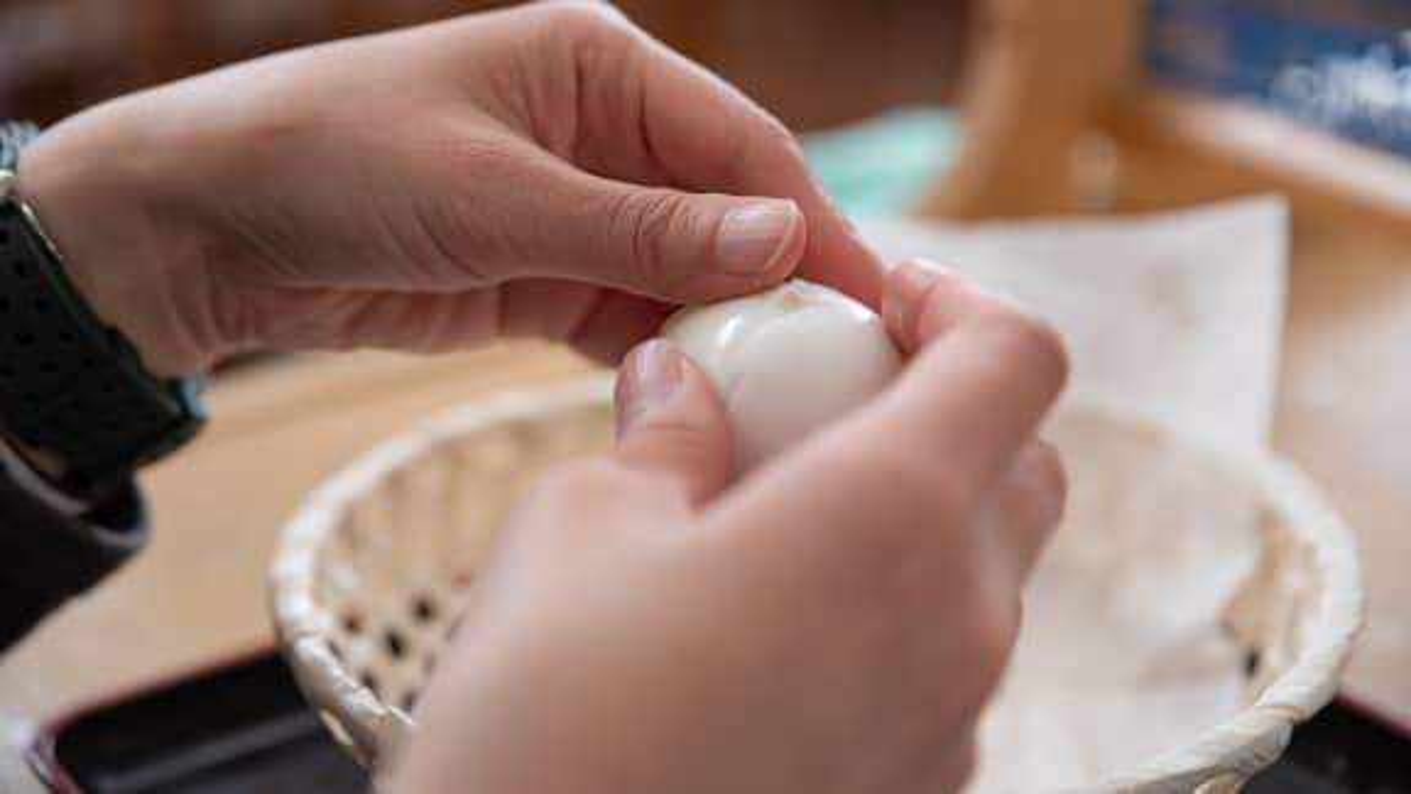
1. Work out how far the white egg at (787,361) is from the camera's viewpoint.
(A) 23cm
(B) 43cm
(C) 12cm
(D) 83cm
B
2. Depth reading at the spot at (929,552)?
(A) 37cm
(B) 73cm
A
3. Now find how far the white egg at (787,361) is from the spot at (929,552).
(A) 7cm
(B) 4cm
A
4. Report the depth value at the spot at (736,528).
(A) 158cm
(B) 59cm
(C) 36cm
(D) 97cm
C
5. Is the spot at (351,513) nearer to the point the photo was taken from than the spot at (963,650)?
(A) No
(B) Yes
A
6. Distance of the spot at (736,528) relative to the spot at (351,513)?
(A) 9cm
(B) 18cm
B
